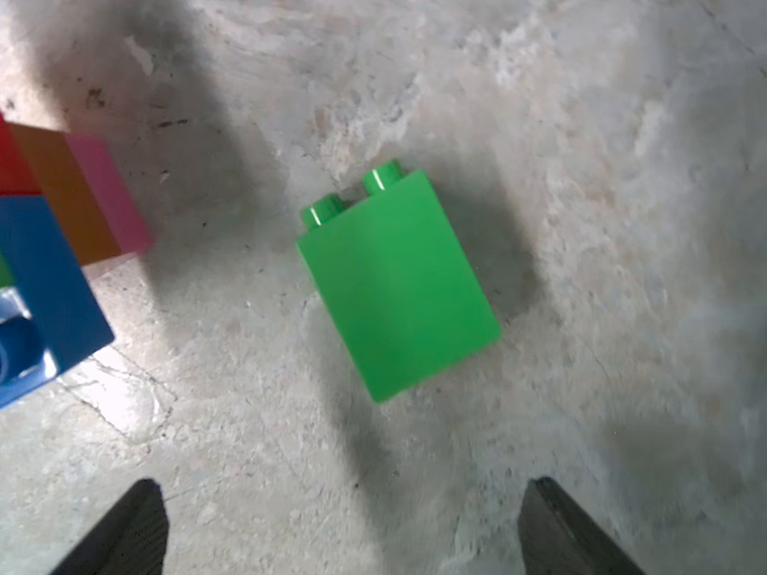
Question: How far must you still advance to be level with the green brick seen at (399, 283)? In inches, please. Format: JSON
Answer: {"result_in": 1.2}

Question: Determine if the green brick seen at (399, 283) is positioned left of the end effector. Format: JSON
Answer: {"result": false}

